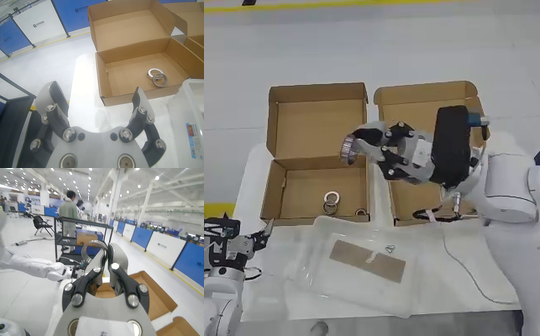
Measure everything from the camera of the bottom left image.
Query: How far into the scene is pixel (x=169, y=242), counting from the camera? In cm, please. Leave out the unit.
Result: 272.6
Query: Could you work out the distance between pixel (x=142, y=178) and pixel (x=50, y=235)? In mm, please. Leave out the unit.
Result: 5124
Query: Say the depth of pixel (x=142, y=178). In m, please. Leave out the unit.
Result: 3.558
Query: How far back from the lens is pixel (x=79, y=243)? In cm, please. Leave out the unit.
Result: 113.0
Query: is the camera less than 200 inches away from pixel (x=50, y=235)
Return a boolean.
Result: true
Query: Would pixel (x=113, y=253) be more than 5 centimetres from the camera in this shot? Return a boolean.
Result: true
